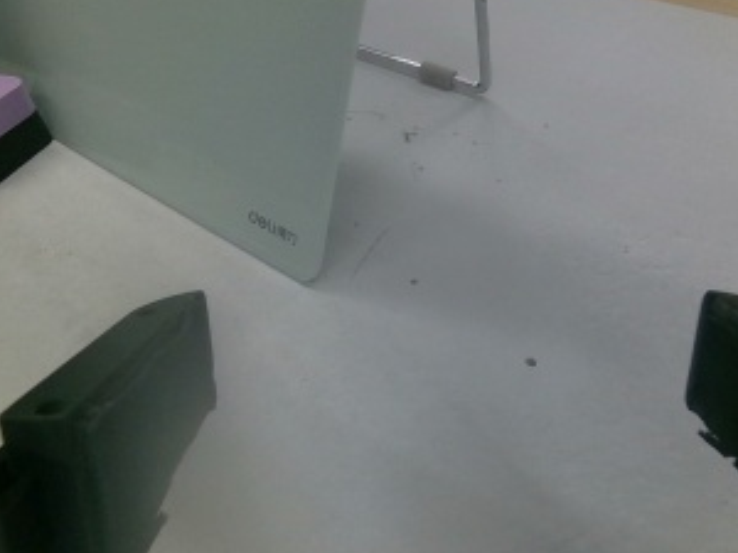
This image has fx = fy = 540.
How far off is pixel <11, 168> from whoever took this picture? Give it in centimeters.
About 22.9 centimeters.
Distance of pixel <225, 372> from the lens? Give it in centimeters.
Looks like 15.3 centimeters.
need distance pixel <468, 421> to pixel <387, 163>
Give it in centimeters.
Somewhere around 12.4 centimeters.
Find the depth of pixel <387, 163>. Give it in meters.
Somewhere near 0.225 meters.
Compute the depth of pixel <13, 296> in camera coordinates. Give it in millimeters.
Roughly 179 millimeters.
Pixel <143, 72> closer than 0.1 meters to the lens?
no
